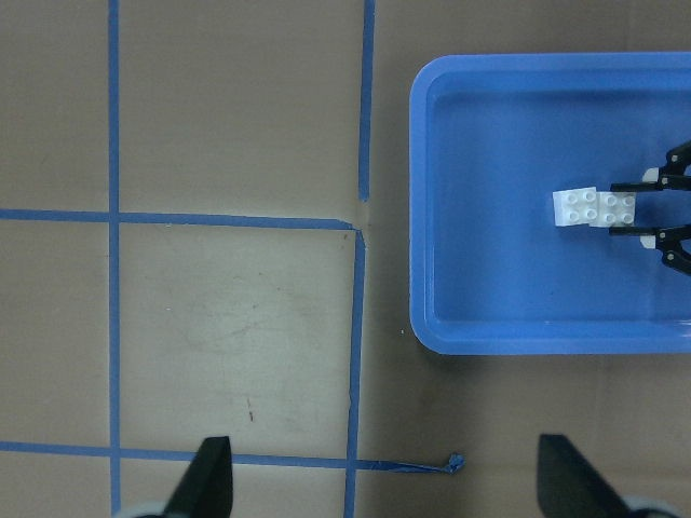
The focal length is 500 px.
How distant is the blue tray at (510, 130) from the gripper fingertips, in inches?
about 15.0 in
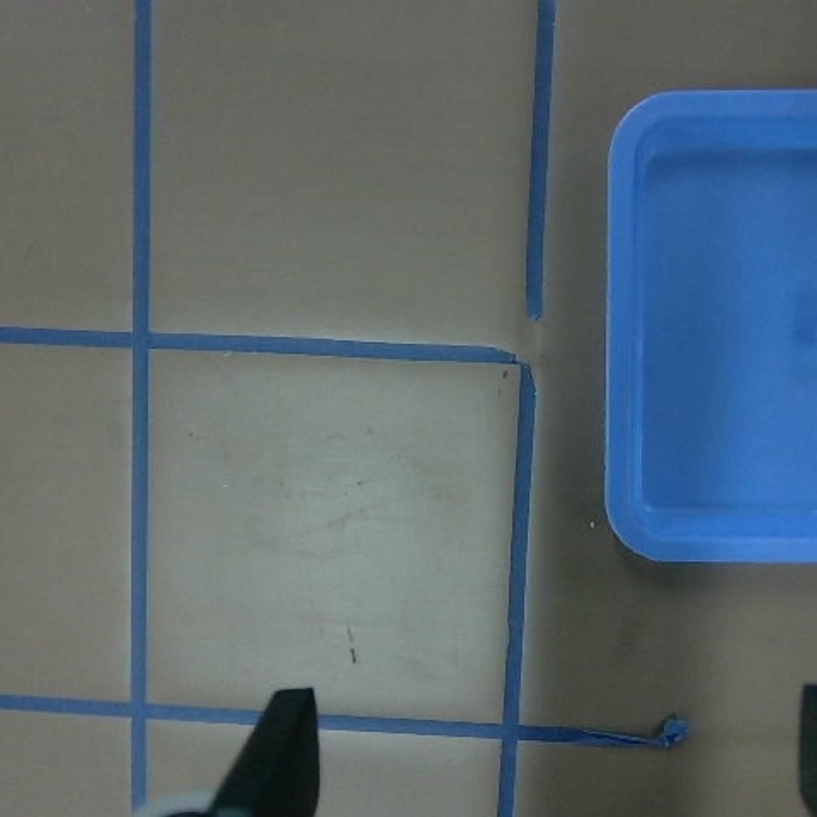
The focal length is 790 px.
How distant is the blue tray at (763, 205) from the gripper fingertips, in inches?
about 15.1 in
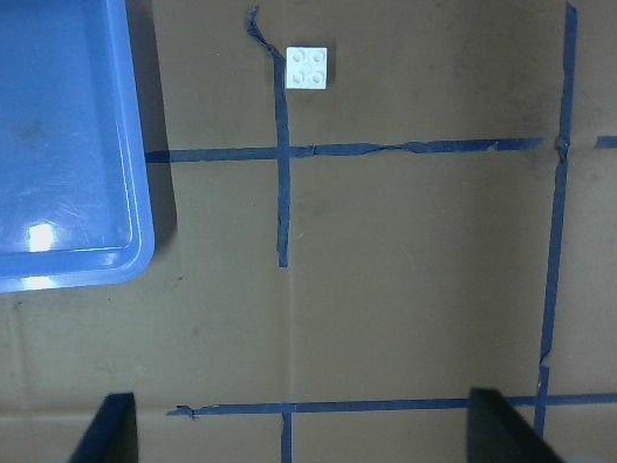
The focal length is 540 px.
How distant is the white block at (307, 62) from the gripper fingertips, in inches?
about 12.6 in
